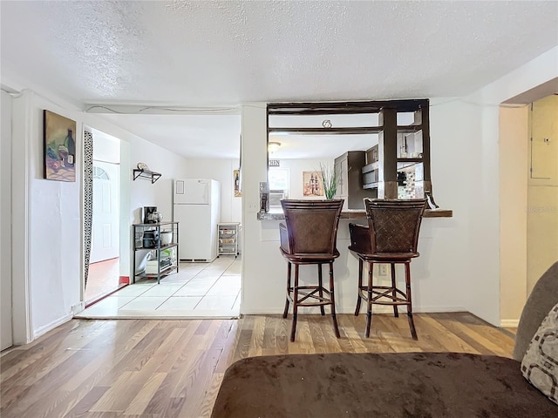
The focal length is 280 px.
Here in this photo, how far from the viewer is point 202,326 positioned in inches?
99.0

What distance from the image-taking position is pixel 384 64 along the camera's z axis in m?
2.03

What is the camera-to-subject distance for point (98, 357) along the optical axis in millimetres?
1973

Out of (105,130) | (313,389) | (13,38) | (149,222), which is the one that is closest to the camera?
(313,389)

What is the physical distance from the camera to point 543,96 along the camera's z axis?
218 centimetres

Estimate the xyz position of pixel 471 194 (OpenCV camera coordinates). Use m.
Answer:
(1.82, -0.14, 2.69)

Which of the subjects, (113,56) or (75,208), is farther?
(75,208)

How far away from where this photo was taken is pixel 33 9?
4.75 ft

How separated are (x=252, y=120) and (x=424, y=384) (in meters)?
2.46

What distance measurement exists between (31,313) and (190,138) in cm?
290

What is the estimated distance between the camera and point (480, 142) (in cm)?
260

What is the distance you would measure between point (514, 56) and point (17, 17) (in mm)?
3050

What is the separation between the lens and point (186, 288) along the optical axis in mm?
3709

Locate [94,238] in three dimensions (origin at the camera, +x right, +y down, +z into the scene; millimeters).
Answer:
(-3610, 572, 5566)

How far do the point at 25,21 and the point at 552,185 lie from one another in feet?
12.9

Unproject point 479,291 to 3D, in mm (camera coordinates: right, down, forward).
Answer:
(1848, 761, 2627)

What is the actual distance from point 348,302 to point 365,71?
2.05 metres

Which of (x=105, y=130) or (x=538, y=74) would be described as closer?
(x=538, y=74)

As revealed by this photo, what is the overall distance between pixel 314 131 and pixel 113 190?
498 centimetres

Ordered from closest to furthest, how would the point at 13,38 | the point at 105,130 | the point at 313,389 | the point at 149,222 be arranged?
the point at 313,389 < the point at 13,38 < the point at 105,130 < the point at 149,222

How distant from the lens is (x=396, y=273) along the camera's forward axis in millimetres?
2766

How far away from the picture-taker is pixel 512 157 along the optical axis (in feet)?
7.93

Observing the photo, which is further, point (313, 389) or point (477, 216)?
point (477, 216)
